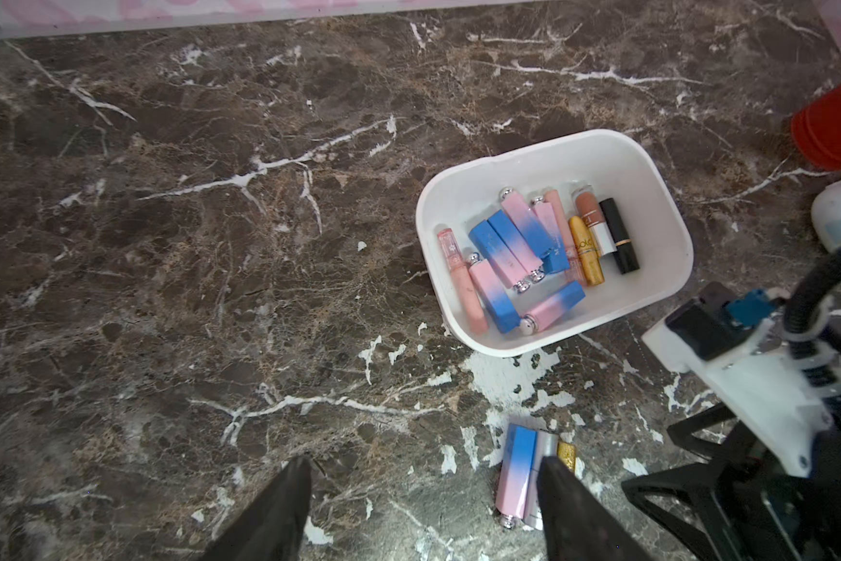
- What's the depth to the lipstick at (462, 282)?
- 323 mm
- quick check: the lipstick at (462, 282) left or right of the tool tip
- right
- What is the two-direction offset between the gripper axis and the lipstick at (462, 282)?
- right 38 mm, down 53 mm
